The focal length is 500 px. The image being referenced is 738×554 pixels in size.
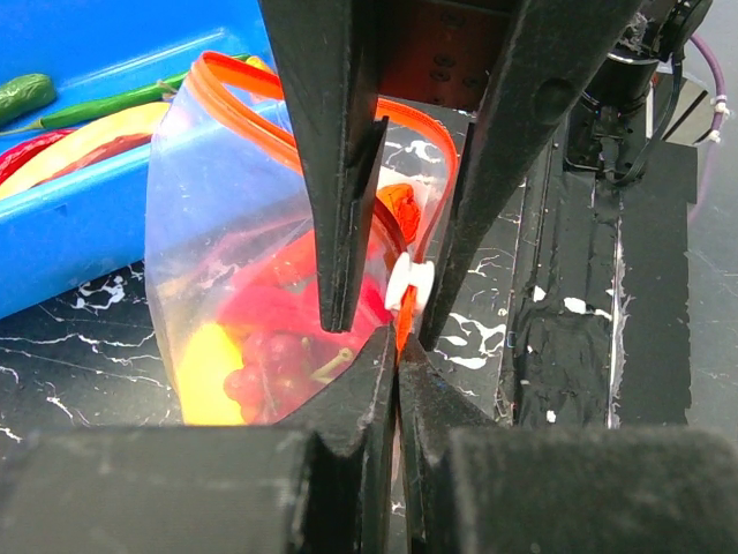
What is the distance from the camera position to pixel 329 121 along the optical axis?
10.9cm

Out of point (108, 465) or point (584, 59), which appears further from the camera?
point (584, 59)

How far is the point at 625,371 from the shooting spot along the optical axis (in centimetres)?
34.6

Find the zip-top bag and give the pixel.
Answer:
(198, 231)

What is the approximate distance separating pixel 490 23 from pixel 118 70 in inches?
21.24

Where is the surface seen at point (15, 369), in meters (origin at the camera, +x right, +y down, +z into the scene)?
(-0.270, 0.071, 0.397)

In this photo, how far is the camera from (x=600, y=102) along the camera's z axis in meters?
0.441

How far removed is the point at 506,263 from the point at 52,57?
485 mm

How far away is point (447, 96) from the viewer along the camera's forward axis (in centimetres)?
13.1

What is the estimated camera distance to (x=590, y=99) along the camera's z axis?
0.443m

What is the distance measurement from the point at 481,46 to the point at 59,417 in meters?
0.394

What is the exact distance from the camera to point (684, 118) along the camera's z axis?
1.447 ft

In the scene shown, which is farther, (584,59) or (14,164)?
(14,164)

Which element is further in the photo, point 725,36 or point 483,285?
point 725,36

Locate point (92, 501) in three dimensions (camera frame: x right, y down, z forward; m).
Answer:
(-0.017, 0.014, 0.032)

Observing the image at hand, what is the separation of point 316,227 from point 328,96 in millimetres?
34

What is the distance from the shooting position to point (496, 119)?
10.2cm

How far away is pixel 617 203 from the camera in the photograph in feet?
1.349
